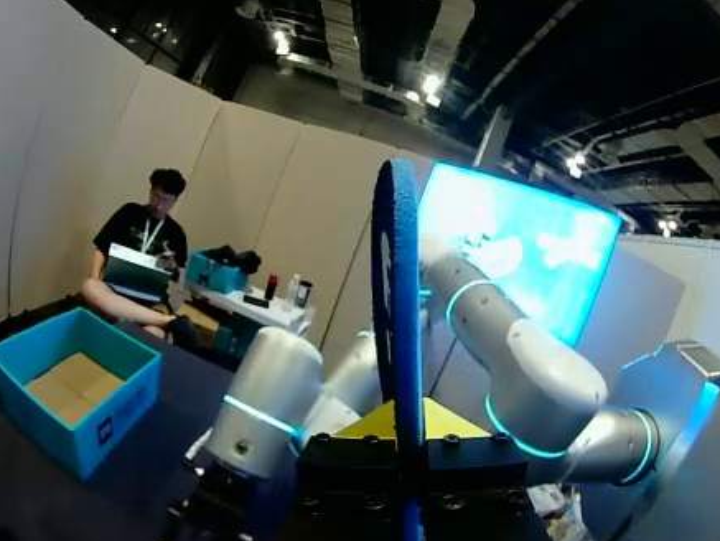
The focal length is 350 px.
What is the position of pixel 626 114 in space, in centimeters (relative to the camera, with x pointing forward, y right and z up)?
(344.4, 363.7, 222.7)

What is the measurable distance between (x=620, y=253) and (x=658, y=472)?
7.141ft

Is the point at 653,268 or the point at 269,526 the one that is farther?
the point at 653,268

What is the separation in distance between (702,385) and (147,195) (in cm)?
307.7

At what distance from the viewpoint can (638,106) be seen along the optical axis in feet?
10.316

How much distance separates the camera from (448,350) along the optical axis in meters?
2.186

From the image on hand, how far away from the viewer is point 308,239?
238.9cm

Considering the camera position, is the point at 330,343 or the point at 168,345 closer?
the point at 168,345

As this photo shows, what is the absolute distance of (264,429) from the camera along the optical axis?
37.3cm

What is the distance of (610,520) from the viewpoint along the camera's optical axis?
34.0cm

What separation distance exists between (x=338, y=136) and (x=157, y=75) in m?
1.522

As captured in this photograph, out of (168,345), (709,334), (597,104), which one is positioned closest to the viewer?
(168,345)

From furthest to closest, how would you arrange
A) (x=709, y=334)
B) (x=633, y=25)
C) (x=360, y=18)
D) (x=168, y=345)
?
1. (x=360, y=18)
2. (x=633, y=25)
3. (x=709, y=334)
4. (x=168, y=345)

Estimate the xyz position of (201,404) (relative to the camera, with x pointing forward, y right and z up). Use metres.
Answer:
(0.842, -0.447, -0.363)

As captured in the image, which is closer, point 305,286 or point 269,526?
point 269,526

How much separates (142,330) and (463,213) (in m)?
1.556

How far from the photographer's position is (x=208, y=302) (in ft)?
6.680

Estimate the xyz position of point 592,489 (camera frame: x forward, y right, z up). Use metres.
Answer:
(0.414, 0.383, -0.388)

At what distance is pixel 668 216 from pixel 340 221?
6822 millimetres

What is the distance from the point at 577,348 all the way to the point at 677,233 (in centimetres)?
590.0

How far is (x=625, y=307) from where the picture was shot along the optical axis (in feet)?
6.227

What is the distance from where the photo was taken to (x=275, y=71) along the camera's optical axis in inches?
259.49

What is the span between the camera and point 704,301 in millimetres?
1613
